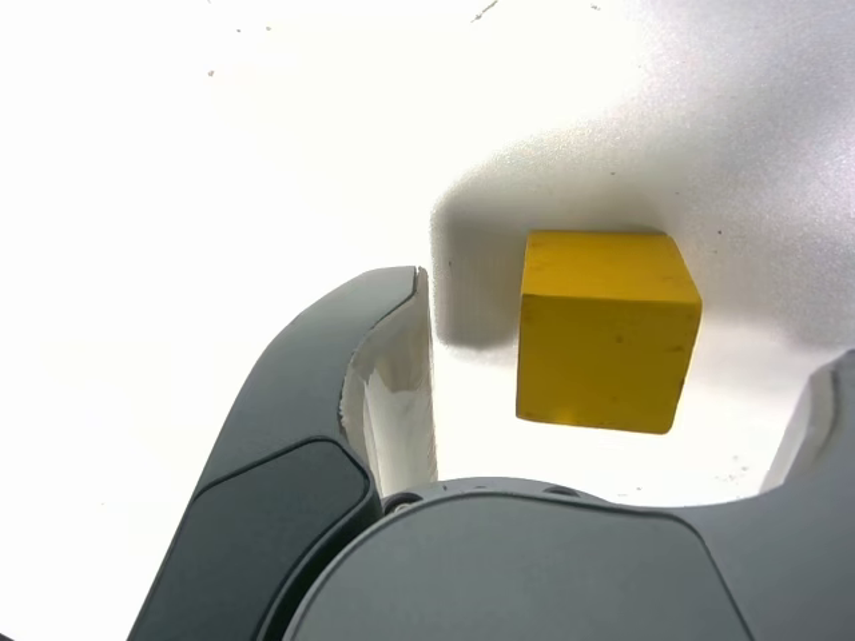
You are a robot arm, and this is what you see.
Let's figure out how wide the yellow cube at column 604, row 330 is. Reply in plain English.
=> Something like 3.6 centimetres.
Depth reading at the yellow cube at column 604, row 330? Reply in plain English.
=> About 10.9 centimetres from the camera.
